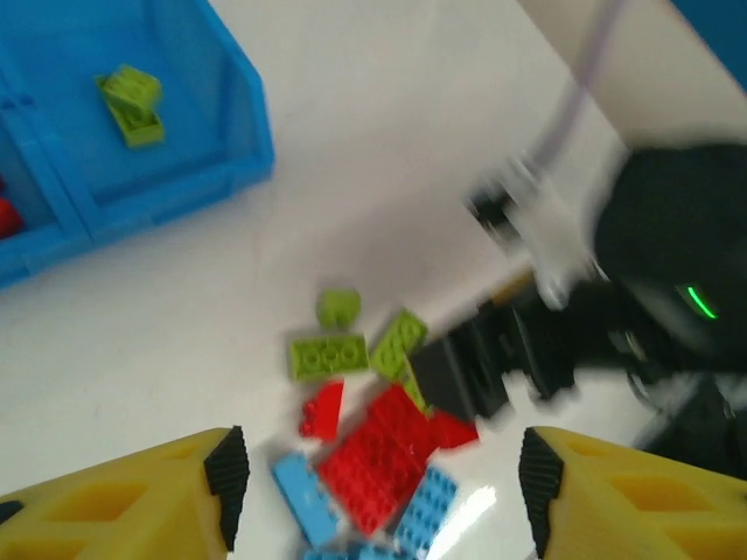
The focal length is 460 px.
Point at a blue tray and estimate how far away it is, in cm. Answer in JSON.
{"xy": [107, 34], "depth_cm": 43.5}
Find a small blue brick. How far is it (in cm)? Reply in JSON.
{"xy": [307, 498], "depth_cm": 32.3}
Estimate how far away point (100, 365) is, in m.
0.337
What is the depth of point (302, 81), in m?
0.500
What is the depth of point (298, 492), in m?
0.322
